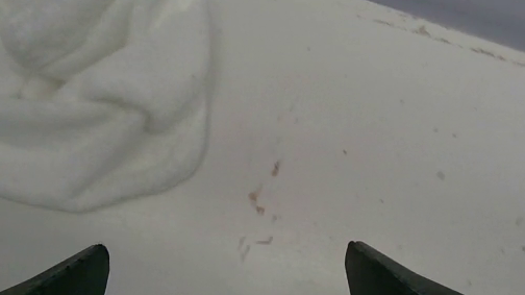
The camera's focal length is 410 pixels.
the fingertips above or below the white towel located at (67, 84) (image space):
Below
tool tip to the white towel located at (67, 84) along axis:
19.5 cm
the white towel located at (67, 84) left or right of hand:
Left
